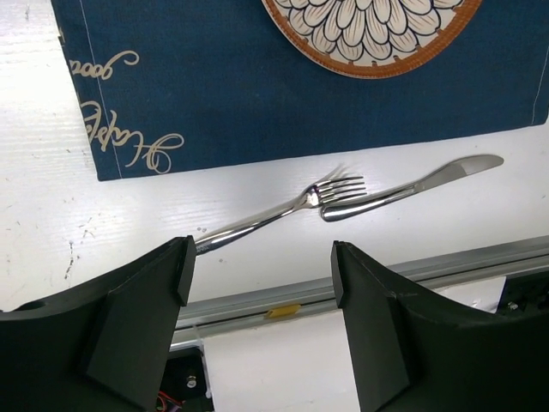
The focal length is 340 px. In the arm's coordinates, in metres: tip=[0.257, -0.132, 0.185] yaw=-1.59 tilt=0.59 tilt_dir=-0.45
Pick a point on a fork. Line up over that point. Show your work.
Fork: pixel (283, 210)
Going straight down, the gripper lands at: (218, 163)
Gap right in the image: about 0.062 m
Gap up in the image: about -0.053 m
Image right, in the arm's axes = (cos(yaw), sin(yaw)) = (cos(-1.59), sin(-1.59)) = (-0.019, -1.000)
Image up, in the arm's axes = (-sin(yaw), cos(yaw)) = (1.000, -0.019)
Move = gap right * image right + gap up * image up = 0.062 * (-0.019, -1.000) + (-0.053) * (1.000, -0.019) = (-0.054, -0.061) m
Target = tip + move = (0.257, -0.132) + (-0.054, -0.061) = (0.203, -0.193) m
Distance to move = sqrt((-0.054)^2 + (-0.061)^2) = 0.081 m
Lined up to begin with (within 0.02 m)? 0.081 >= 0.02, so no
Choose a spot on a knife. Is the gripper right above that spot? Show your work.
Knife: pixel (412, 187)
Going straight down, the gripper lands at: (218, 163)
Gap right in the image: about 0.210 m
Gap up in the image: about -0.038 m
Image right, in the arm's axes = (cos(yaw), sin(yaw)) = (cos(-1.59), sin(-1.59)) = (-0.019, -1.000)
Image up, in the arm's axes = (-sin(yaw), cos(yaw)) = (1.000, -0.019)
Move = gap right * image right + gap up * image up = 0.210 * (-0.019, -1.000) + (-0.038) * (1.000, -0.019) = (-0.042, -0.209) m
Target = tip + move = (0.257, -0.132) + (-0.042, -0.209) = (0.215, -0.341) m
Distance to move = sqrt((-0.042)^2 + (-0.209)^2) = 0.213 m
Lined up (within 0.02 m)? 0.213 >= 0.02, so no
